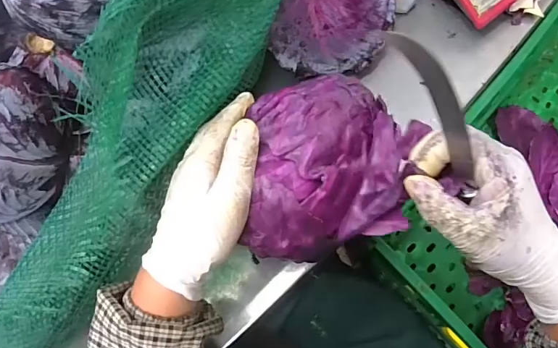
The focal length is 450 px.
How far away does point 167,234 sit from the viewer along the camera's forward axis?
29.1cm

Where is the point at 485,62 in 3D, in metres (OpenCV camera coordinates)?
(0.225, -0.124, 0.437)

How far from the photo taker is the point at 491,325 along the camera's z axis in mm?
561

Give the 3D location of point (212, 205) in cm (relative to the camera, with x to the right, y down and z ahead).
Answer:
(-4.2, 2.0, 27.9)

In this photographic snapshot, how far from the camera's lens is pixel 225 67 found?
0.334 meters

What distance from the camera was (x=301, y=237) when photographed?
29.5 cm

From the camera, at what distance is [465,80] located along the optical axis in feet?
1.431

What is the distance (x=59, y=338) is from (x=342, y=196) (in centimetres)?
25.9

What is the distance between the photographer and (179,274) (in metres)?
0.278

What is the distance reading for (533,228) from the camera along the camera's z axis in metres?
0.222

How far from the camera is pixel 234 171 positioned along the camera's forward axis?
0.279m

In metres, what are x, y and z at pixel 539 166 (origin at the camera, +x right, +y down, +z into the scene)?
(0.393, -0.018, 0.588)

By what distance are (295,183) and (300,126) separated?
0.037 metres

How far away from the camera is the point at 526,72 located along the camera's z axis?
67.9 centimetres
